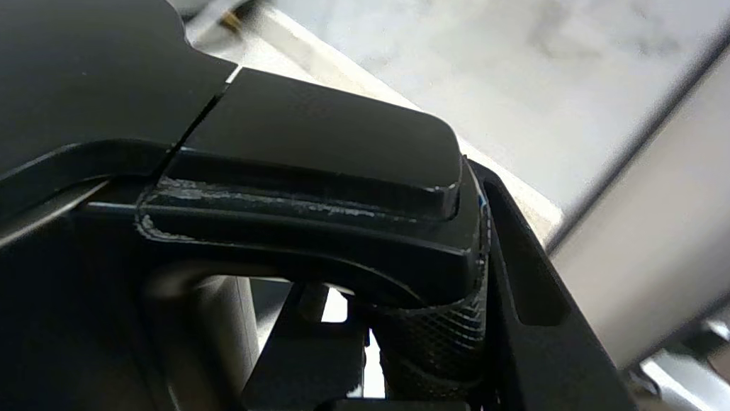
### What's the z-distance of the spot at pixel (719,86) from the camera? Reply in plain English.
Looks like 35.7 cm.

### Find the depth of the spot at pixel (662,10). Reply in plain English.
About 36.1 cm.

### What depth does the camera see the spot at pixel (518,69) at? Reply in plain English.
46.0 cm, roughly.

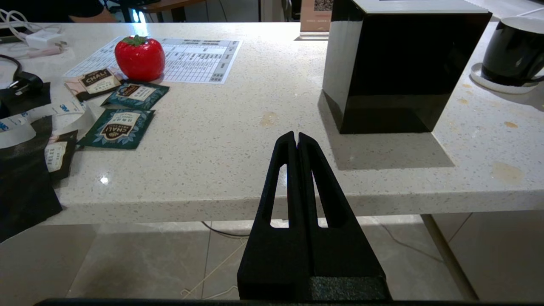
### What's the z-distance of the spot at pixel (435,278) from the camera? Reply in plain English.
Looks like 111.5 cm.

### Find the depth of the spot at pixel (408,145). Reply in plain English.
About 37.0 cm.

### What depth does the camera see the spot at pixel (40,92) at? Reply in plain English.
47.4 cm, roughly.

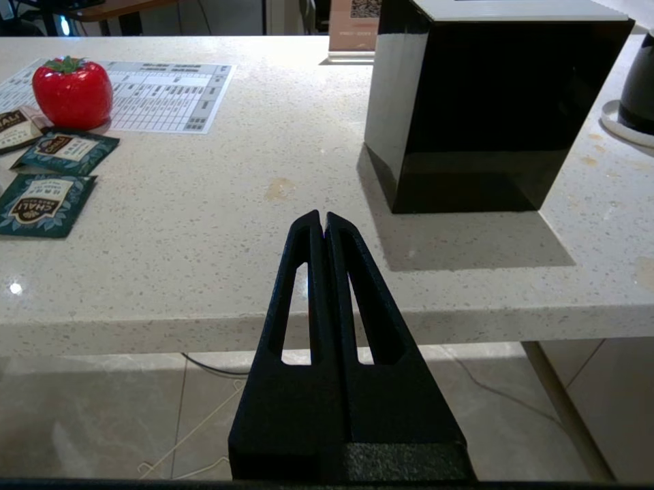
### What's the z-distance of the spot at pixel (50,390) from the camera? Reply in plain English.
Looks like 116.1 cm.

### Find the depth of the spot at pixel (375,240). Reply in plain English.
About 37.3 cm.

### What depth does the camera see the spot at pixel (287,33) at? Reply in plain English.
189.8 cm, roughly.

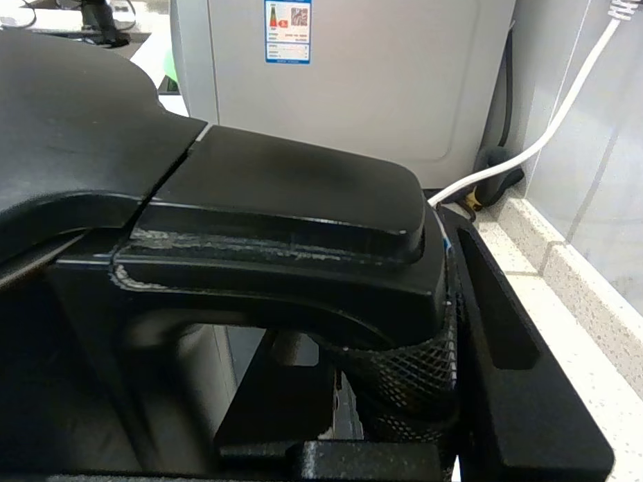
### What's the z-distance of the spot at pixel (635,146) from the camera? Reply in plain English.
Looks like 36.0 cm.

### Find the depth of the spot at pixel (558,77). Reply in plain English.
About 46.2 cm.

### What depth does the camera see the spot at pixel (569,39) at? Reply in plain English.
44.7 cm, roughly.

